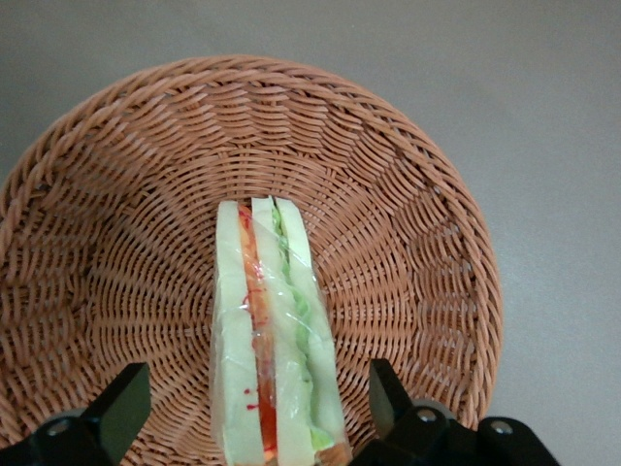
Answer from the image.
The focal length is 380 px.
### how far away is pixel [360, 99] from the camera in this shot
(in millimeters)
202 mm.

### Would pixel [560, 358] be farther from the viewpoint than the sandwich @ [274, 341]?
Yes.

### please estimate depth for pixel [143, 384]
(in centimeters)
13.7 cm.

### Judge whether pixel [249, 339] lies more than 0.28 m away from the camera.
No.

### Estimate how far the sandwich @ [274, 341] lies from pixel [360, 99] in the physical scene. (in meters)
0.133 m.

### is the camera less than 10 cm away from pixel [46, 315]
No.

